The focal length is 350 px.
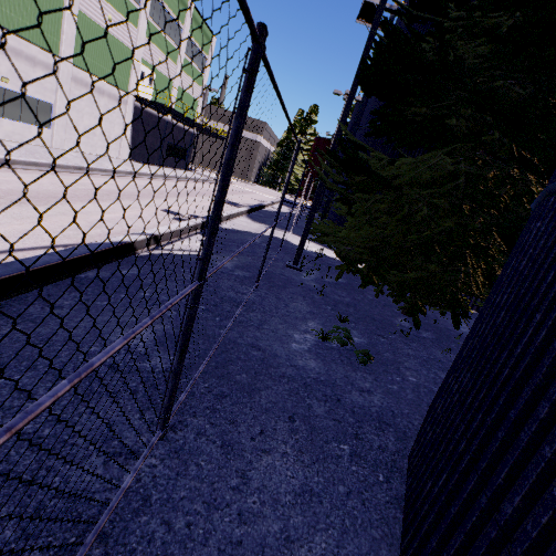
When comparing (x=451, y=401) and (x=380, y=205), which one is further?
(x=380, y=205)

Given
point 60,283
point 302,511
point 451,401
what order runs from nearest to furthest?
point 302,511 → point 451,401 → point 60,283

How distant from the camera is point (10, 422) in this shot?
3.17ft

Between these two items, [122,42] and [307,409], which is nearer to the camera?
[307,409]

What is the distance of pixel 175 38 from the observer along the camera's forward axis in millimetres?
33881

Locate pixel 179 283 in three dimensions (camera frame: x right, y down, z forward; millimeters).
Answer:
(-1895, 122, 6723)

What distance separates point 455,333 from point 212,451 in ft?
27.3

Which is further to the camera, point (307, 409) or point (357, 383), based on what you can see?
point (357, 383)

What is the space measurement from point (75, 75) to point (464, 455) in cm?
2849

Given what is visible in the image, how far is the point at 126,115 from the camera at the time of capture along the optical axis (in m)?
29.2

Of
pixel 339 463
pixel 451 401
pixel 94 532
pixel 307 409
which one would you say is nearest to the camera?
pixel 94 532

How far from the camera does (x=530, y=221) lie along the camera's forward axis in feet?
12.7

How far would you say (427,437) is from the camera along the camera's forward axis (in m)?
3.43

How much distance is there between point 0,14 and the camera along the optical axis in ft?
55.6

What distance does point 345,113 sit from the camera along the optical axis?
9.84 meters

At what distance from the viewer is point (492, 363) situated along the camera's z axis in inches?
102

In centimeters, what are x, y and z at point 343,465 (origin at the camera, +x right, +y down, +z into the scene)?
(63, 184, 338)

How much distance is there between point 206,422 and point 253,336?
7.31ft

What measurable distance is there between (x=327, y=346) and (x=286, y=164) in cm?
7088

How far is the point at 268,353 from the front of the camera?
16.8ft

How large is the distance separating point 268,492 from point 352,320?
5366 millimetres

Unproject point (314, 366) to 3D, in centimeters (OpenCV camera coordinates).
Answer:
(53, 132, 518)

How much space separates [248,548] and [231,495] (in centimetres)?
41
